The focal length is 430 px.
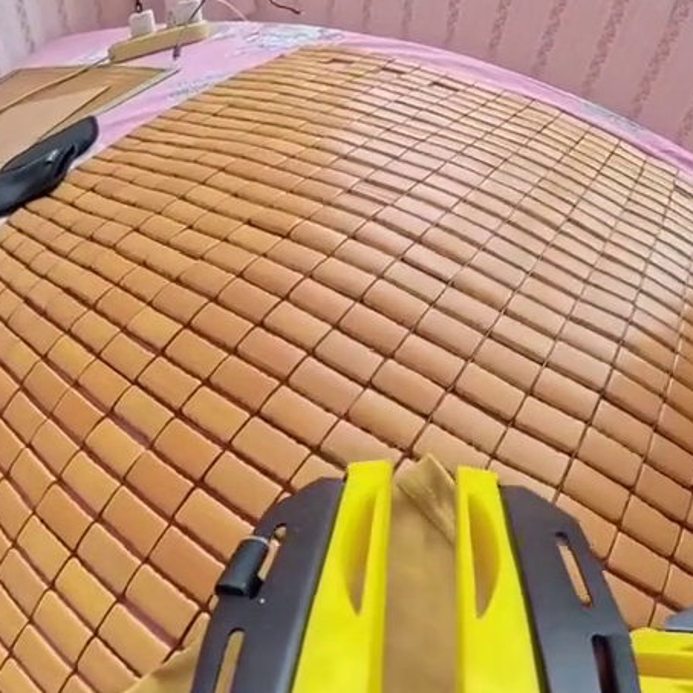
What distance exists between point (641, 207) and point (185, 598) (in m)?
0.47

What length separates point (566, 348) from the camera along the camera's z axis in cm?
24.0

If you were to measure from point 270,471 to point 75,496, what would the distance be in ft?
0.36

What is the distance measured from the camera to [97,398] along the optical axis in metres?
0.24

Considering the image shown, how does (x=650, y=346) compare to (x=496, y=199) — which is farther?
(x=496, y=199)

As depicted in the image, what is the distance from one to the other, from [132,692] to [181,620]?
0.04 metres

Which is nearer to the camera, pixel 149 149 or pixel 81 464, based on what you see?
pixel 81 464

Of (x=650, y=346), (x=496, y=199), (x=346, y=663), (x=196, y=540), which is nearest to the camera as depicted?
(x=346, y=663)

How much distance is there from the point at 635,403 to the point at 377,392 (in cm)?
15.2

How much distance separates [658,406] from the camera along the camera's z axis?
0.697ft

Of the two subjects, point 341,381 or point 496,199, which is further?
point 496,199

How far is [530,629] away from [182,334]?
9.72 inches

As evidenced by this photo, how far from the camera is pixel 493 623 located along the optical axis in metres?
0.06

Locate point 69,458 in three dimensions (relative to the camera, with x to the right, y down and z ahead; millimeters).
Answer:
(-157, 51, 214)

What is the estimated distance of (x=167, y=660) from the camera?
0.15 metres

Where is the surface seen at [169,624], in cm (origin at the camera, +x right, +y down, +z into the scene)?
(-8.5, 11.6, 15.9)

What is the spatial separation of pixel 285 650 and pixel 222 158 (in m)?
0.42

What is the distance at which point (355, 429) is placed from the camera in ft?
0.70

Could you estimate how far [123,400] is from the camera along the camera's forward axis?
0.23 meters

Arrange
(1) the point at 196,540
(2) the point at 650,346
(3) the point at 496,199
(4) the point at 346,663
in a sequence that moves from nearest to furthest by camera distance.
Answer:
(4) the point at 346,663
(1) the point at 196,540
(2) the point at 650,346
(3) the point at 496,199

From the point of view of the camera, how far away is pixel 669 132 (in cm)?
84.9

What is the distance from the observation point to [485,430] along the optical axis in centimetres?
20.8

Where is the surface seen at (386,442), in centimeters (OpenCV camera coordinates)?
(1.9, 4.7, 20.8)
